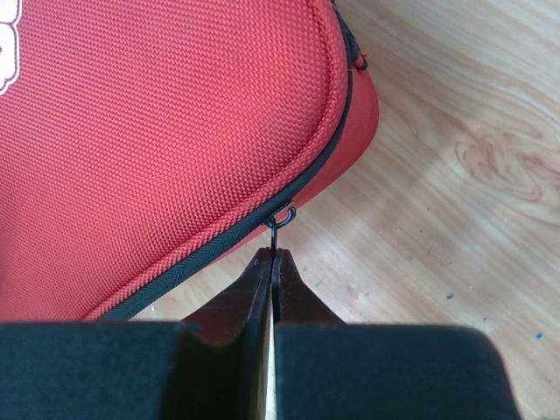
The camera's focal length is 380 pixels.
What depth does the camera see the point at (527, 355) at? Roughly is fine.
I'd say 19 cm.
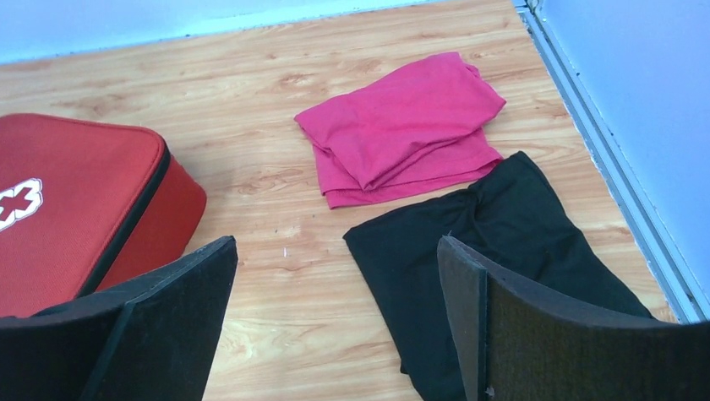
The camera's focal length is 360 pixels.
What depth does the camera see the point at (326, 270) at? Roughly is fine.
I'd say 38 cm.
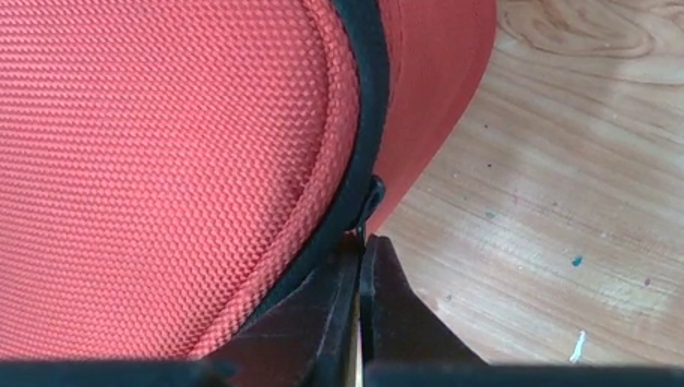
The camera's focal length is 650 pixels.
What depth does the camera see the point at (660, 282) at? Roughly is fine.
I'd say 18 cm.
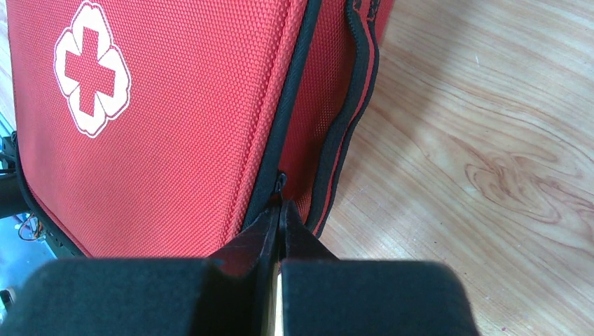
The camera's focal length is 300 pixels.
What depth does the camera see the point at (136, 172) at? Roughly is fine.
I'd say 15 cm.
